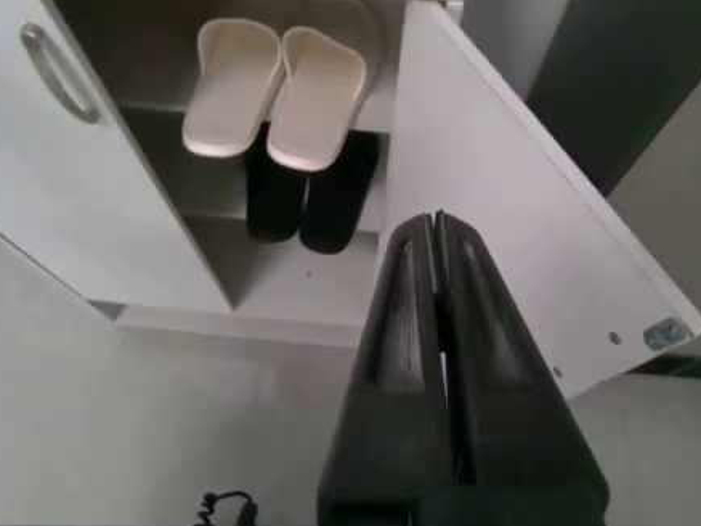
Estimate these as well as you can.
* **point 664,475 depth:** 103.6 centimeters
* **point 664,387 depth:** 109.8 centimeters
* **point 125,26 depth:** 66.0 centimeters
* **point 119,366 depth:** 111.4 centimeters
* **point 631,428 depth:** 106.3 centimeters
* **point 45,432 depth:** 107.0 centimeters
